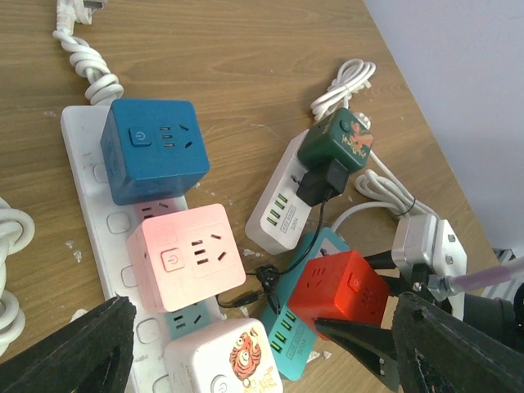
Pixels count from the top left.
Seen from the camera, which direction should I sweep my arm to get from the green cube @ (339, 137) over to the pink cube @ (184, 255): right or left?
A. left
B. right
A
A helper must lay a rope straight from the camera to one object. Which requires the shortest rope, the green cube @ (339, 137) or the pink cube @ (184, 255)?
A. the pink cube
B. the green cube
A
In photo terms, if a rope tied to the blue cube @ (151, 142) is pulled leftwards, does the blue cube @ (151, 142) move toward the centre or away from the centre?
A. away from the centre
B. toward the centre
A
The blue cube @ (151, 142) would end up on which side, right or left, if the picture were turned through 360°?
A. right
B. left
B
If the robot grabbed the pink cube @ (184, 255) when it meant to grab the green cube @ (339, 137), did it err to the right or left?
A. right
B. left
B
